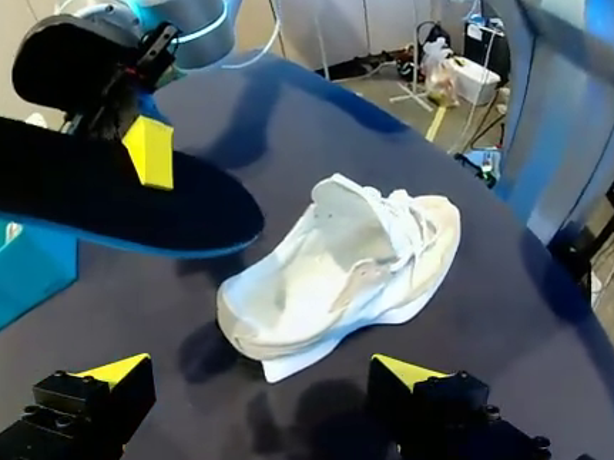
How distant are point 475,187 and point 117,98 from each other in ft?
1.510

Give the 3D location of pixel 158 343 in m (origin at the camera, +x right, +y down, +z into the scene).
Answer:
(-0.177, 0.139, 0.315)

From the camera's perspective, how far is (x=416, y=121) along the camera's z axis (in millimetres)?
1818

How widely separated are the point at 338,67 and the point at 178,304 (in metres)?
2.455

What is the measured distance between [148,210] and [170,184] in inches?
1.09

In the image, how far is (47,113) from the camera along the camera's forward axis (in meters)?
1.575

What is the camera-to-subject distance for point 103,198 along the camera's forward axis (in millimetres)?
104

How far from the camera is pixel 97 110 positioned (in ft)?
0.518

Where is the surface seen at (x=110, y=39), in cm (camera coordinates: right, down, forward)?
(-12.6, -13.5, 14.2)

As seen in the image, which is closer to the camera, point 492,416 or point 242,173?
point 492,416

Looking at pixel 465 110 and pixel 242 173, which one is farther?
pixel 465 110

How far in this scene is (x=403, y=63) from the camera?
2250 millimetres

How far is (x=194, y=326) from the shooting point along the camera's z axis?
1.074ft

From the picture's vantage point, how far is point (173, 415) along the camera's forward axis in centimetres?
26.0

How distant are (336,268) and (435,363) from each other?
0.488 ft

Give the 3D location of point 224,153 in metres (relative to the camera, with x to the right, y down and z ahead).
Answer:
(-0.150, -0.145, 0.533)

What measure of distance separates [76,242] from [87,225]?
0.488 metres

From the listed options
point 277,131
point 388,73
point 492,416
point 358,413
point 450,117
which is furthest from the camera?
point 388,73

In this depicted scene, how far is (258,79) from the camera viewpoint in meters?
0.733

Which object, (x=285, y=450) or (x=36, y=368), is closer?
(x=285, y=450)

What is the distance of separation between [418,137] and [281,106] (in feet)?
0.976

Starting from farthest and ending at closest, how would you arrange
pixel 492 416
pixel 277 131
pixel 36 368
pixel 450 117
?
pixel 450 117 > pixel 277 131 > pixel 36 368 > pixel 492 416

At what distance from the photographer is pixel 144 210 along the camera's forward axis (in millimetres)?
124
